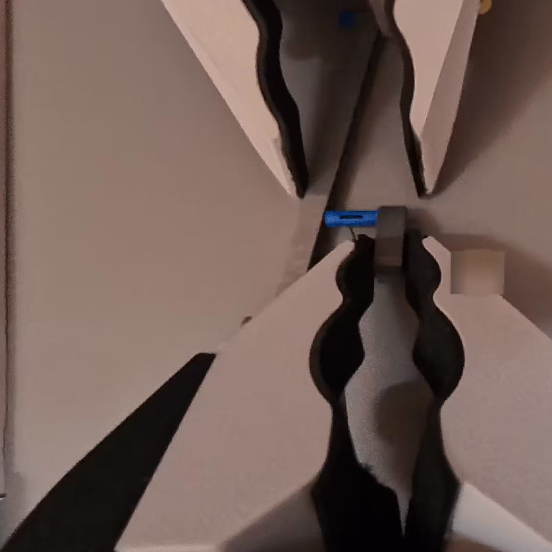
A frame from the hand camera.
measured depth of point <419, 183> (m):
0.15
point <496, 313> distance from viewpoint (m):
0.10
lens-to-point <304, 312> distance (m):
0.11
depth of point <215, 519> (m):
0.07
